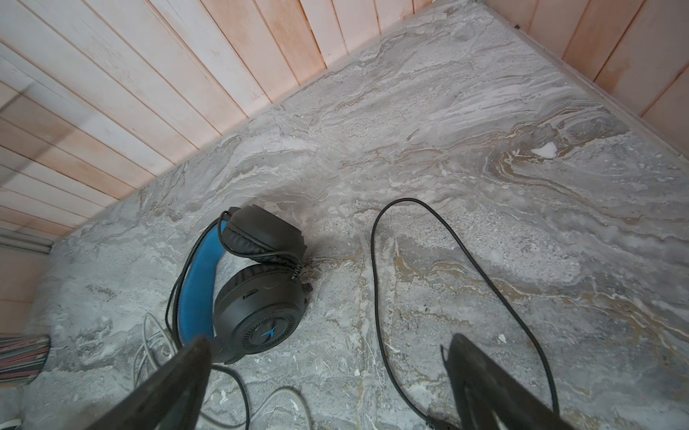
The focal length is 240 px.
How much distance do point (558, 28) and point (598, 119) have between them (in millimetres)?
166

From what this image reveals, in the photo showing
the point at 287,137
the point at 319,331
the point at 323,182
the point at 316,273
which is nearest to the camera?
the point at 319,331

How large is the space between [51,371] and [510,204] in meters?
0.806

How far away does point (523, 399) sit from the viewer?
65 millimetres

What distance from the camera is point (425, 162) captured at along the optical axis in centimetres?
31.4

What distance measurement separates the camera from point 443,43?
1.238ft

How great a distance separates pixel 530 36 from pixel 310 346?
1.759 ft

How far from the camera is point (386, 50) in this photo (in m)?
0.423

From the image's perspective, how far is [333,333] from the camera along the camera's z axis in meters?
0.280

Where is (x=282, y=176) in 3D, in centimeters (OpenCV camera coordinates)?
(-7.5, -5.3, 40.7)

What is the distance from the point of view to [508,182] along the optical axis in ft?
0.873

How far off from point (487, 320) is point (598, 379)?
0.251ft

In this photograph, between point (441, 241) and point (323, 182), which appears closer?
point (441, 241)

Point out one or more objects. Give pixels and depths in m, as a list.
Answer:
- black headphones (257,294): 0.233 m

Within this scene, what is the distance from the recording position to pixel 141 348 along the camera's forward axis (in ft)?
1.280

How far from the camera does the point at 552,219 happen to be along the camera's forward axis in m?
0.238

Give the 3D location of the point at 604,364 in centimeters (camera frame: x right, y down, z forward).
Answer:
(21.9, 11.4, 19.0)

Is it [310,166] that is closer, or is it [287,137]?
[310,166]
